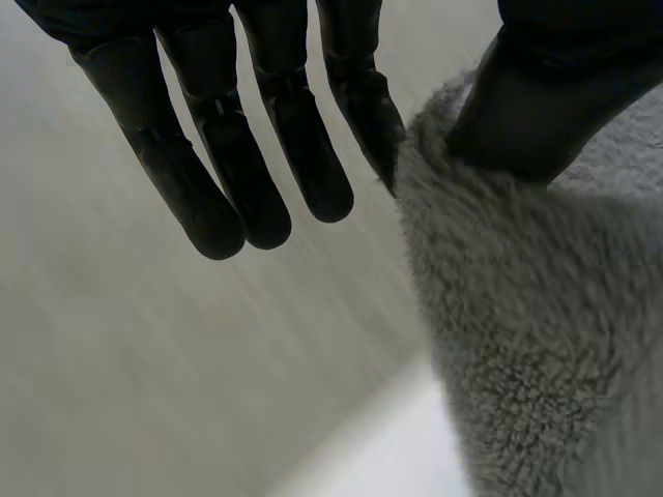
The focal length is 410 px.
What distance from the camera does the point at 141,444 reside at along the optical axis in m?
0.494

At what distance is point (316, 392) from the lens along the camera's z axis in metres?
0.588

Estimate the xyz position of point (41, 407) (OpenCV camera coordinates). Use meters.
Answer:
(-0.330, 0.177, 0.458)

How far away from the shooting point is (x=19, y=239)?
0.463m

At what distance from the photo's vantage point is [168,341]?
1.695 ft

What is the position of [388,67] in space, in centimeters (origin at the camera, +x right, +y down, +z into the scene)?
(9.6, -31.4, 69.0)

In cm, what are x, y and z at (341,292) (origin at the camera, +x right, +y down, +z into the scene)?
(1.3, 6.2, 61.8)

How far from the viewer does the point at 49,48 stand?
49.2 cm

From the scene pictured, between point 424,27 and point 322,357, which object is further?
point 424,27

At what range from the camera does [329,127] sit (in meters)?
0.636

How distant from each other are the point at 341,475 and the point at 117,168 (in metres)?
0.476

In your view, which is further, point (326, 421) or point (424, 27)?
point (424, 27)

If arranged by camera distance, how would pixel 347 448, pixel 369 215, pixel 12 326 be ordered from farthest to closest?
pixel 369 215 → pixel 347 448 → pixel 12 326

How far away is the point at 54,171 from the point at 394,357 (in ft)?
1.742

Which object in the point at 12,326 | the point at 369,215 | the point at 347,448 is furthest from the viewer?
the point at 369,215

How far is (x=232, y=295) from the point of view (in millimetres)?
554

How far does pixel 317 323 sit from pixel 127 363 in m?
0.253

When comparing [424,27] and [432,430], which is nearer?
[432,430]

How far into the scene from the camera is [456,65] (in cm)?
75.3

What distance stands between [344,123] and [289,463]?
0.511 meters

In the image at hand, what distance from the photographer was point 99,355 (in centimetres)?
48.5

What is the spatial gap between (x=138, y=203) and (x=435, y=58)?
0.565m

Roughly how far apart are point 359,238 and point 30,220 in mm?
430
